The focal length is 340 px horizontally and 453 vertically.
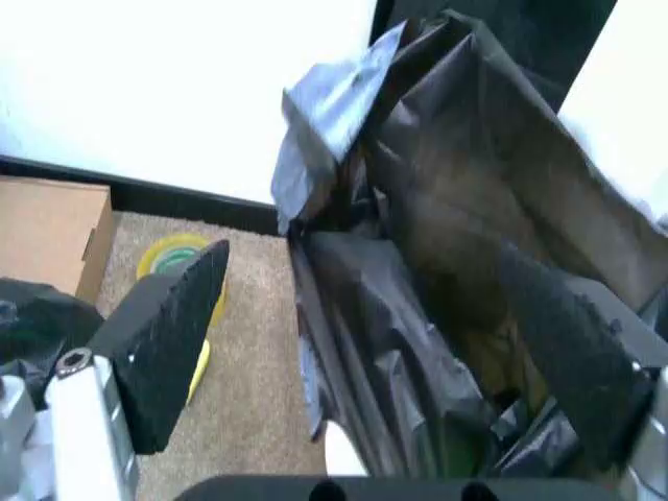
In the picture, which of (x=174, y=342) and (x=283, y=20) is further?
(x=283, y=20)

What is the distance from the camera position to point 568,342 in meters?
0.088

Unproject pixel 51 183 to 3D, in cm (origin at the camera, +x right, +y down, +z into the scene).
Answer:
(-42.6, -7.9, 50.5)

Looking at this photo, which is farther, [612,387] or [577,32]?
[577,32]

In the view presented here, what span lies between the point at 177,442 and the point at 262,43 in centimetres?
41.1

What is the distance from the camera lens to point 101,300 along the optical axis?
19.00 inches

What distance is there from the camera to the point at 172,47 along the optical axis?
47.0cm

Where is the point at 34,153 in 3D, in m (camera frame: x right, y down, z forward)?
(-0.473, -0.117, 0.530)

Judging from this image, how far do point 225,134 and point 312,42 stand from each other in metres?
0.176

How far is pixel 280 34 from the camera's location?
47.6 cm

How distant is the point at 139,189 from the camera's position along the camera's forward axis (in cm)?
57.4

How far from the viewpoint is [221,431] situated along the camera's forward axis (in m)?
0.424

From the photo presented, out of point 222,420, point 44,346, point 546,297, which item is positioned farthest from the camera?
point 222,420

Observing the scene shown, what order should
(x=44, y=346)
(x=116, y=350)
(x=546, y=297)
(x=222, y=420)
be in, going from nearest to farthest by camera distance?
(x=116, y=350), (x=546, y=297), (x=44, y=346), (x=222, y=420)

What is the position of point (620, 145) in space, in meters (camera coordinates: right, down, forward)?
(0.538, -0.150, 0.628)

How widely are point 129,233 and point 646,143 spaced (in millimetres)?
942

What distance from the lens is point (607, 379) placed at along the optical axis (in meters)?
0.077

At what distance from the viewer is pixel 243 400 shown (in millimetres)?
456

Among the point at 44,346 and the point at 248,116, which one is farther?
the point at 248,116

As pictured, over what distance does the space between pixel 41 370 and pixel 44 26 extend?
366 millimetres

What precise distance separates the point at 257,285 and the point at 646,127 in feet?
2.407

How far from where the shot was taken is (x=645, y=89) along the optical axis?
575mm

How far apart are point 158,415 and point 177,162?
545 mm
